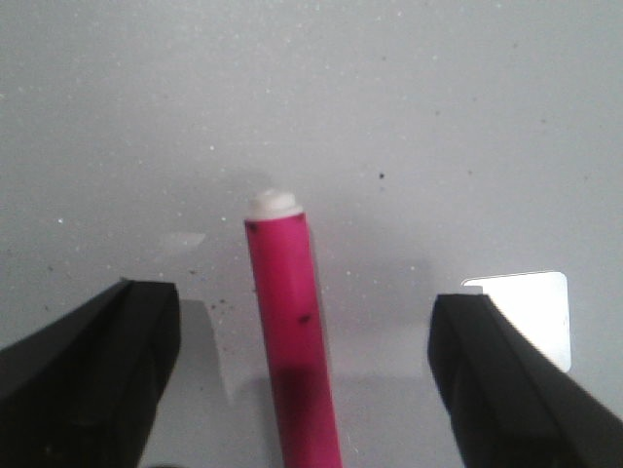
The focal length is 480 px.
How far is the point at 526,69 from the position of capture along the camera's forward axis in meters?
0.129

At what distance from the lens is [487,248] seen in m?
0.133

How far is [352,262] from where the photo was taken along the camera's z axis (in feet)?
0.434

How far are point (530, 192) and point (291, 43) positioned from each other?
76mm

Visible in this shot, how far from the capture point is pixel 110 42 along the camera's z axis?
0.414 feet

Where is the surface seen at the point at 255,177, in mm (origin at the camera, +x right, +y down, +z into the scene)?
(-15, -9, 130)

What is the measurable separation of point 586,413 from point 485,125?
7.9 centimetres

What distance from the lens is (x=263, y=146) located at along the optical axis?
0.129 metres

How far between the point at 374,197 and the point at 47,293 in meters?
0.093

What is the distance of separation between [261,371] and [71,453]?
7.1 cm

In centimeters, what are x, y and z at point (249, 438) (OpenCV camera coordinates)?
(-1.8, 6.4, 13.6)

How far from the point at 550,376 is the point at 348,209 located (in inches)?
2.58

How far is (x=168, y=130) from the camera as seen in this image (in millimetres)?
128

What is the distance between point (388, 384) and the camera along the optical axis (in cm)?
13.5

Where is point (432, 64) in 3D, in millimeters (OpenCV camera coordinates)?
(32, -39, 128)

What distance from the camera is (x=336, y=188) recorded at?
13.0cm

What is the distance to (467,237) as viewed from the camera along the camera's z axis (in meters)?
0.132

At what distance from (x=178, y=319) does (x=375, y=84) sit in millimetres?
78
